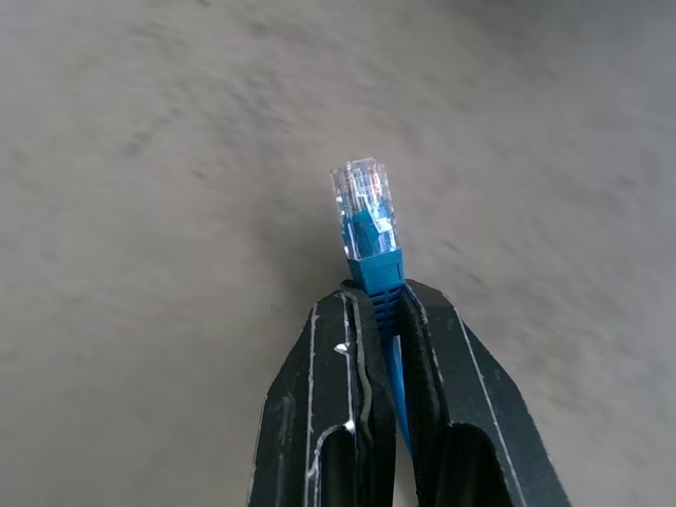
The distance from the camera to the spot at 458,381 is 6 centimeters.
Measured point to point, the spot at 47,137 and the spot at 458,381 are 12 centimeters apart.
Relative to the camera, the spot at 630,105 sits at a depth of 10 centimeters.
The 3D distance between the spot at 630,105 and the spot at 586,420 comes to 8 centimeters.
The camera is separated from the spot at 652,209 by 10 centimeters.
The spot at 31,259 appears at a camera distance of 11 centimeters.
From where the picture was taken, the spot at 47,137 is about 11 centimeters away.
